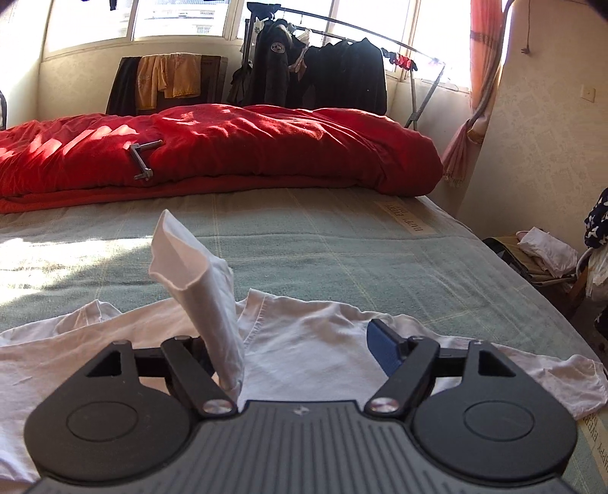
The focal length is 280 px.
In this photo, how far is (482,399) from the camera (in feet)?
0.178

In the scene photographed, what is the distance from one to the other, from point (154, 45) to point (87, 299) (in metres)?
2.141

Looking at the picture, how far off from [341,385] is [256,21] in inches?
66.80

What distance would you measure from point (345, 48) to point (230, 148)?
1.510m

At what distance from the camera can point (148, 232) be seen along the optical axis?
0.382 meters

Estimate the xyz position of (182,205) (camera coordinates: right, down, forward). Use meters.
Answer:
(-0.212, -0.093, 0.473)

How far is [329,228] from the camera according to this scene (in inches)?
18.65

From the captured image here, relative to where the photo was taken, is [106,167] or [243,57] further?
[243,57]

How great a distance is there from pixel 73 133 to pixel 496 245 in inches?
58.09

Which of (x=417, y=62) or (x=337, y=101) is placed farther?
(x=417, y=62)

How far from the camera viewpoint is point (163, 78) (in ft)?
3.789

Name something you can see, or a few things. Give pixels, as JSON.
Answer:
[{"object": "sleeve cuff", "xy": [197, 281]}]

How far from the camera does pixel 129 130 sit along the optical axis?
56.8 centimetres

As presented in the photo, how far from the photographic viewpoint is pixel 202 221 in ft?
1.414

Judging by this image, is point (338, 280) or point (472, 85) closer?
point (338, 280)

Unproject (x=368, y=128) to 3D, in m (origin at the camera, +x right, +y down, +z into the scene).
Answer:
(0.192, -0.366, 0.736)

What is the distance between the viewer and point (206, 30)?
155.9cm

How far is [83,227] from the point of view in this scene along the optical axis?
1.221 ft
